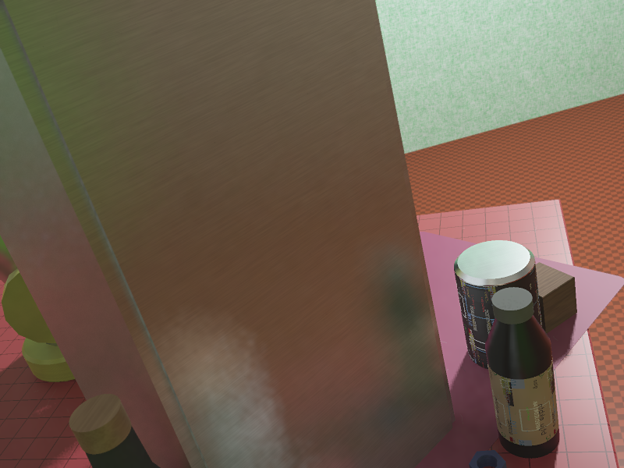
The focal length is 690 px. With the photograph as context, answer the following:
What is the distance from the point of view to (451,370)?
690 mm

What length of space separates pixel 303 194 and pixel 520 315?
0.199 metres

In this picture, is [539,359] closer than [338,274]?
No

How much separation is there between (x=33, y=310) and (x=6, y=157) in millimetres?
448

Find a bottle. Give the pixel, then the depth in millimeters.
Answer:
(522, 377), 533 millimeters

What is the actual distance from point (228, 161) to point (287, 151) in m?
0.044

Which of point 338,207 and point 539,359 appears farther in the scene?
point 539,359

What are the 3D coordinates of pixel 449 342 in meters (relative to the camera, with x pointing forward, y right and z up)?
(0.728, 0.145, -0.114)

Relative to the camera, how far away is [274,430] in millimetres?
468

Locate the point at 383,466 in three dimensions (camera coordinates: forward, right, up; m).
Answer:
(0.563, 0.058, -0.190)

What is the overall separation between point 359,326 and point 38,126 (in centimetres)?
27.1

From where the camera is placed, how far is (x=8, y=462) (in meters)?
0.729

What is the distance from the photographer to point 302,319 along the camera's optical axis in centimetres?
46.5

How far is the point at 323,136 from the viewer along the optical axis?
44.3cm

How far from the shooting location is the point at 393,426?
0.561 meters

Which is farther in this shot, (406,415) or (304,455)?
(406,415)

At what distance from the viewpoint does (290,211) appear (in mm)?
438

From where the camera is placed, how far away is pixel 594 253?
2249 millimetres
